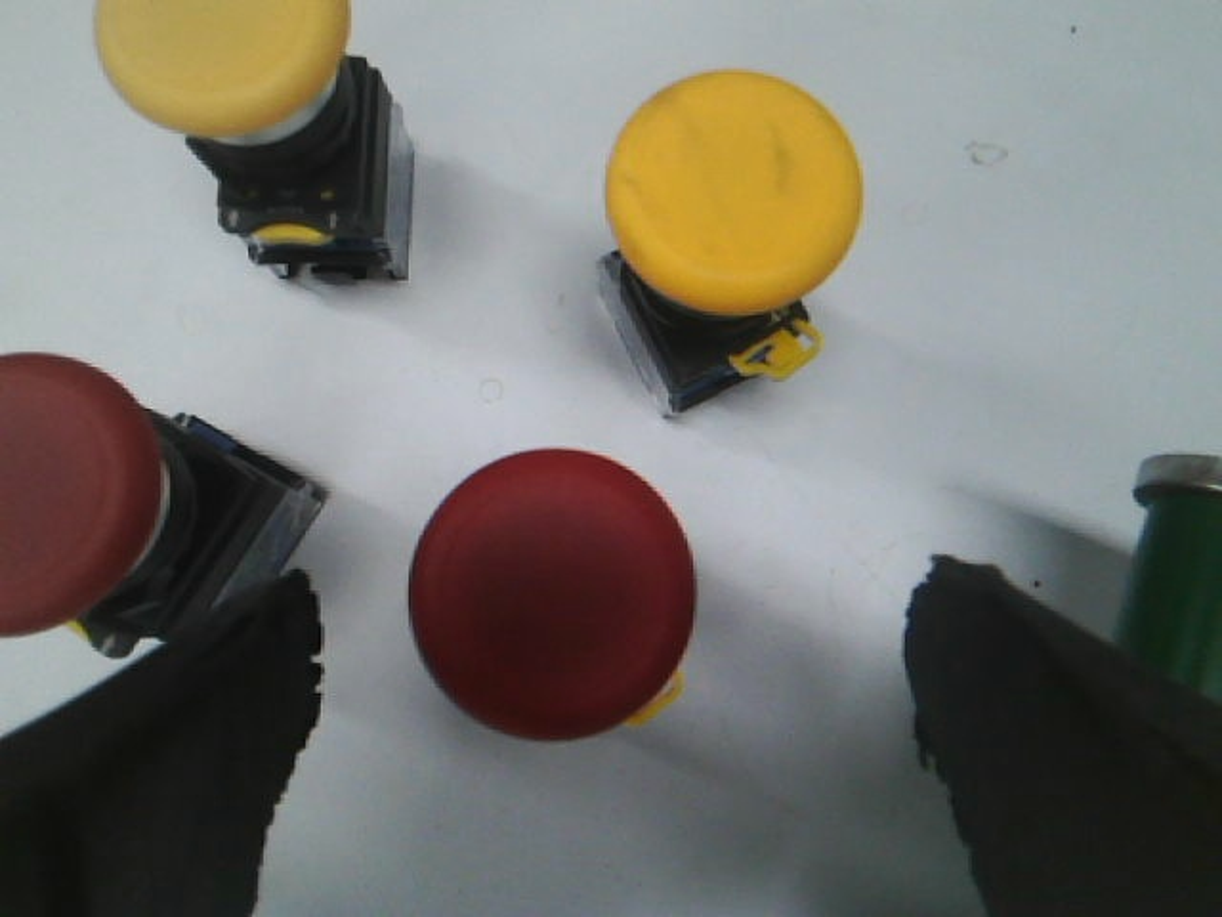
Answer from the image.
Prompt: How much is the width of the yellow button at (732, 170)? Report lengths in inches.
Response: 1.5 inches

Prompt: How wide is the red button at (554, 577) where the fingers would close on it? Report lengths in inches.
Response: 1.5 inches

Prompt: Give the depth of the red button at (554, 577) relative to the camera. Report lengths in inches.
Response: 4.9 inches

